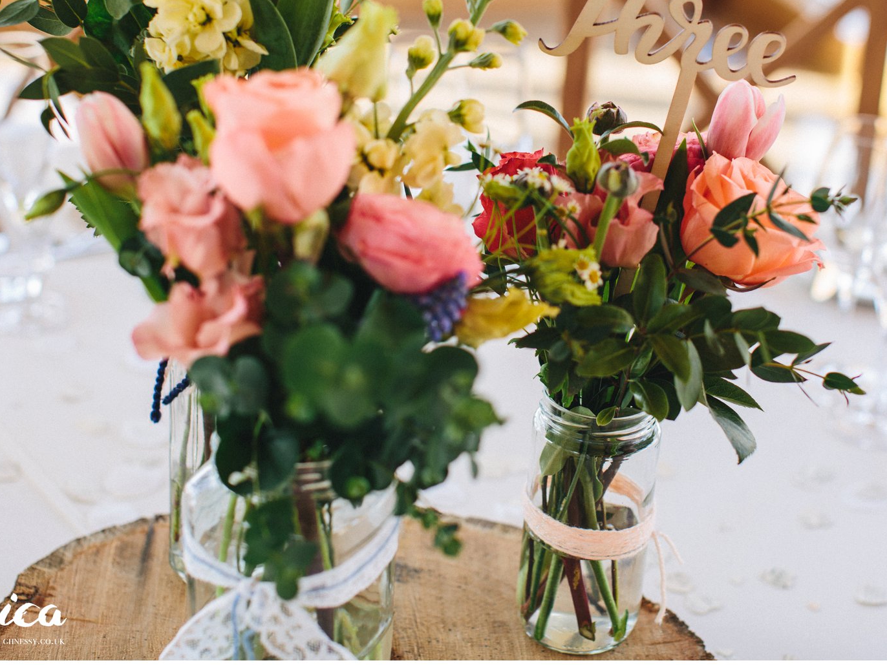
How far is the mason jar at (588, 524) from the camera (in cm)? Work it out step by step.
Endpoints: (594, 417), (564, 653)
Physical size ≈ 14.9 cm
Size in pixels = √((594 − 564)² + (653 − 417)²) = 238 px
Focal length ≈ 1100 px
Depth = focal length × physical size / size in pixels = 1100 × 14.9 / 238 = 68.9 cm
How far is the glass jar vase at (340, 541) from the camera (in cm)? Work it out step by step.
Endpoints: (179, 544), (397, 544)
Physical size ≈ 11.5 cm
Size in pixels = 397 − 179 = 218 px
Depth = focal length × physical size / size in pixels = 1100 × 11.5 / 218 = 58.0 cm
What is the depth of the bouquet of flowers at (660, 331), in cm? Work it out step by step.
Endpoints: (603, 104), (603, 651)
Physical size ≈ 30.0 cm
Size in pixels = 651 − 104 = 547 px
Depth = focal length × physical size / size in pixels = 1100 × 30.0 / 547 = 60.3 cm
